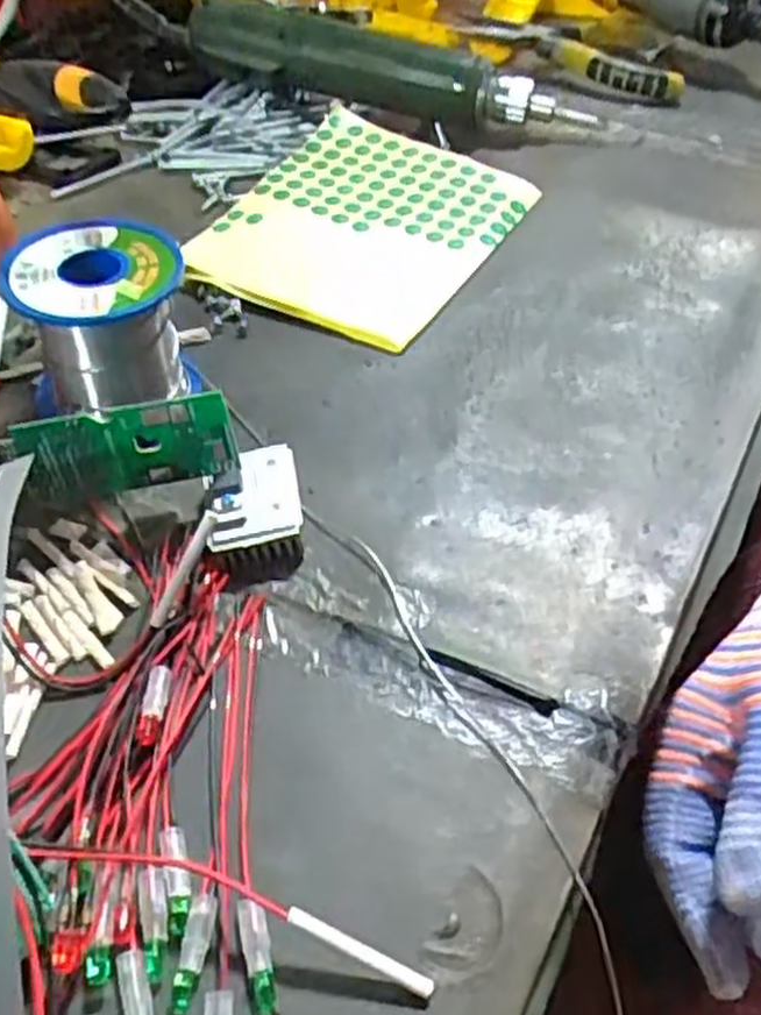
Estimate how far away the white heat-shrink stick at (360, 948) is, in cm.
22.7
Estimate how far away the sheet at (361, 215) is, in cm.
45.5
